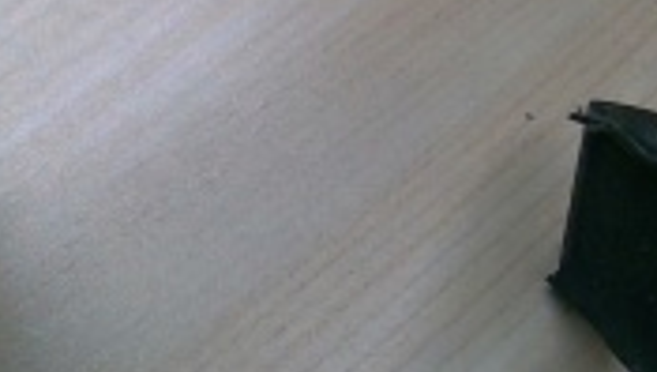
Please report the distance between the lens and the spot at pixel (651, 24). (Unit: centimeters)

12.6

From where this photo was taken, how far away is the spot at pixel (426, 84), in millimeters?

117

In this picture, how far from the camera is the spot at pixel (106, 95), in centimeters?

10.9

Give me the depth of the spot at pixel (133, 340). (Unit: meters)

0.097

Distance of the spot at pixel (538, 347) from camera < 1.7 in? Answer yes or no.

No

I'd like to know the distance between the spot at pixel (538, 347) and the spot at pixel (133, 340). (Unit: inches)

1.9

